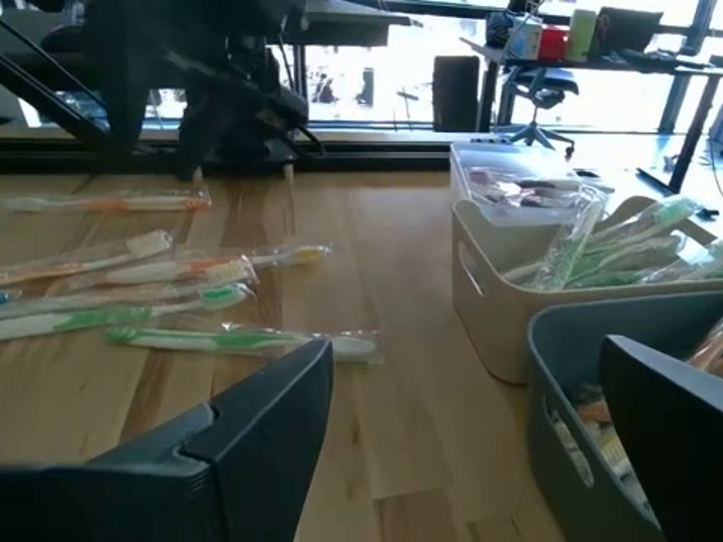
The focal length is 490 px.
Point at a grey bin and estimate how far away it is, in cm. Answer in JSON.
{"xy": [666, 321], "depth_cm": 29.9}
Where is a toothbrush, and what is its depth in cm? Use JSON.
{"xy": [354, 348], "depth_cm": 33.6}
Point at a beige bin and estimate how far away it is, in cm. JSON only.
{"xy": [496, 306], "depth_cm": 30.3}
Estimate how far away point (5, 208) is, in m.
0.476
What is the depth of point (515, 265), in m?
0.412
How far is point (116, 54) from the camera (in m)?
0.274
